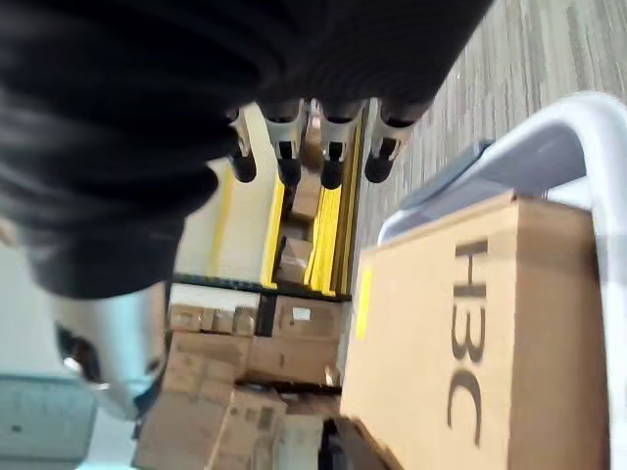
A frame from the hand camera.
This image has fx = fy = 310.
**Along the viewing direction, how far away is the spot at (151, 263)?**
0.078 metres

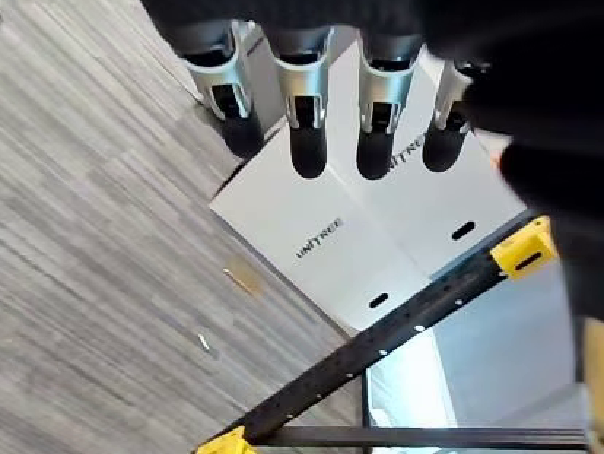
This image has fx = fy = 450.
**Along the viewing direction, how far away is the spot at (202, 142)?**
1.544 metres

